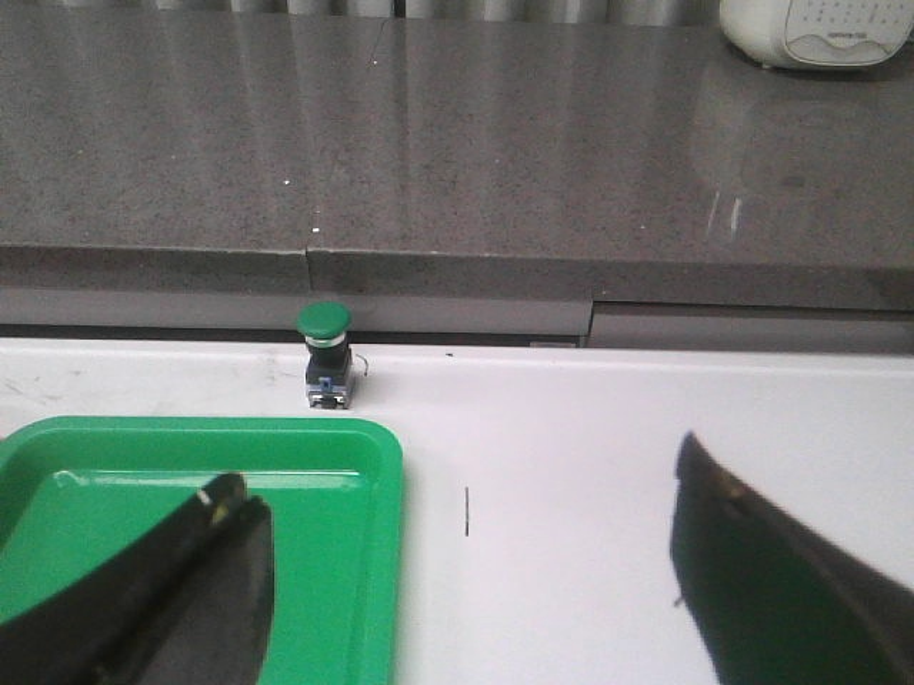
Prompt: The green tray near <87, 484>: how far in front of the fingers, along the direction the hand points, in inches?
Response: It's 11.9 in.

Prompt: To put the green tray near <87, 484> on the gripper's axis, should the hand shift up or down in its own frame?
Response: Move down.

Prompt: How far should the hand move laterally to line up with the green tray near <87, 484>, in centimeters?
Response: 24.6 cm left.

